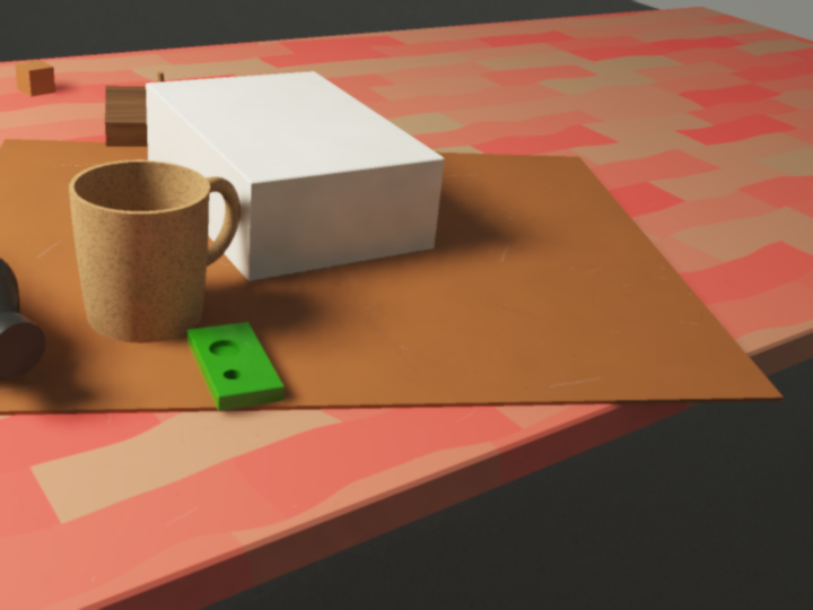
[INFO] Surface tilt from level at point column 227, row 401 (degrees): 89°
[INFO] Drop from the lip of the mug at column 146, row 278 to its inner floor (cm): 7.9 cm
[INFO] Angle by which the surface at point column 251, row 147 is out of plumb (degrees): 90°
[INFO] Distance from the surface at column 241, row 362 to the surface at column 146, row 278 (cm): 6.9 cm
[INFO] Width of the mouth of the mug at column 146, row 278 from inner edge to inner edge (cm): 7.1 cm
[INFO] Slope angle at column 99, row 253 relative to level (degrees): 88°
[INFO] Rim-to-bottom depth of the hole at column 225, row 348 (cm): 0.4 cm
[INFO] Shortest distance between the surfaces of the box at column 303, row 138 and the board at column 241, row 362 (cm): 6.6 cm
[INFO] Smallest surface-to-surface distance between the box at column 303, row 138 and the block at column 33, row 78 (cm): 20.7 cm
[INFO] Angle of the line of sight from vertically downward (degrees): 61°
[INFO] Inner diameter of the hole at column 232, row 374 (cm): 1.0 cm
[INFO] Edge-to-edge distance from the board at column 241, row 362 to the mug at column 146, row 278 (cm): 0.8 cm
